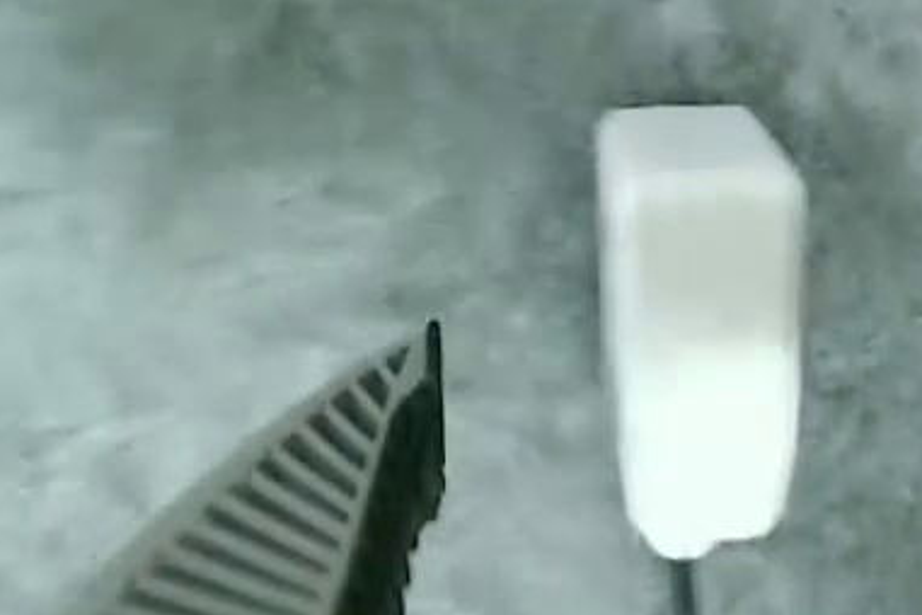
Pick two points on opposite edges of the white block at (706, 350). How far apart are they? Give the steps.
Real size ≈ 5.4 cm
Endpoints: (698, 107), (714, 545)
Size in pixels = √((714 - 698)² + (545 - 107)²) = 438 px
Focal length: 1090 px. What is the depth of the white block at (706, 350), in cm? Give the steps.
Distance from the camera = focal length × real size / size in pixels = 1090 × 5.4 / 438 = 13.4 cm
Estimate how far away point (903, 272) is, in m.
0.15
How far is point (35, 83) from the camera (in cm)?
14.8
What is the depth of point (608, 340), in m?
0.15
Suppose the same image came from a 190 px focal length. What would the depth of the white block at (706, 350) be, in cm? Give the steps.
Distance from the camera = focal length × real size / size in pixels = 190 × 5.4 / 438 = 2.3 cm
